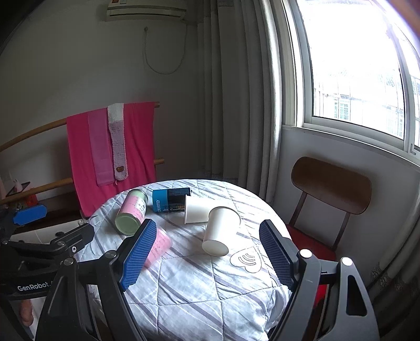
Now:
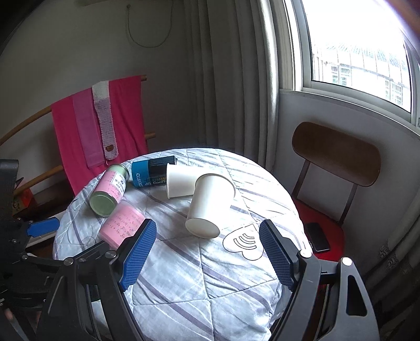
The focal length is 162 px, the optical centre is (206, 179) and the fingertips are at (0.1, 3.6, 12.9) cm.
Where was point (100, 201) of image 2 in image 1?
[125, 221]
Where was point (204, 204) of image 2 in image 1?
[217, 230]
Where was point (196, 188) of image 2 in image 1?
[210, 217]
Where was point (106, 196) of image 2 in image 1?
[132, 218]
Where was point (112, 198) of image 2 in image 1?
[137, 220]
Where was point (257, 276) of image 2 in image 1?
[256, 284]
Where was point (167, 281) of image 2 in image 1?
[187, 287]
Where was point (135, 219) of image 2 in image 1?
[162, 239]
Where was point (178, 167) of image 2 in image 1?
[194, 198]
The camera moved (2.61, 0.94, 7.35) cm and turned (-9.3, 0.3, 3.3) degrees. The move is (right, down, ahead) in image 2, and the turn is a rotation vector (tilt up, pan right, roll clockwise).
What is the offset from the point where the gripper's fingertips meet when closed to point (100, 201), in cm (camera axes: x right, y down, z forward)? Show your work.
In image 1: (125, 221)
Lens distortion: too large to triangulate
Depth by eye ≈ 26.7 cm
Right of the camera ≈ -20.9 cm
Down from the camera ≈ 4.2 cm
From the fingertips = (right, down, depth) - fingertips = (-20.9, 4.2, 26.7) - (0.1, 3.6, 12.9) = (-21.0, 0.6, 13.8) cm
Between the fingers? no
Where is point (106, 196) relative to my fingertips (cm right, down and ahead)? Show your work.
In image 1: (132, 218)
Lens distortion: too large to triangulate
Depth by eye ≈ 26.7 cm
Right of the camera ≈ -19.2 cm
Down from the camera ≈ 3.2 cm
From the fingertips = (right, down, depth) - fingertips = (-19.2, 3.2, 26.7) - (0.1, 3.6, 12.9) = (-19.3, -0.4, 13.8) cm
Between the fingers? no
